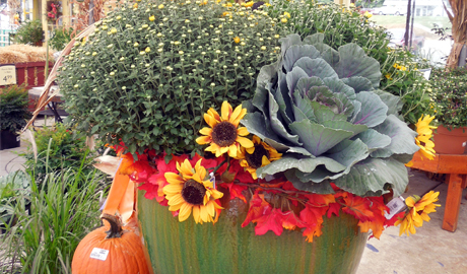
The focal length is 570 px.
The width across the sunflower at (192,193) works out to 12.4 cm.
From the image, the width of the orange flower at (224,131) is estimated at 9.7 cm.
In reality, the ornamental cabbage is 33.6 cm wide.
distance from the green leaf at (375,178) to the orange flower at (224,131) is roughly 28.0 cm
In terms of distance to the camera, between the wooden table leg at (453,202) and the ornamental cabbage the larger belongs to the wooden table leg.
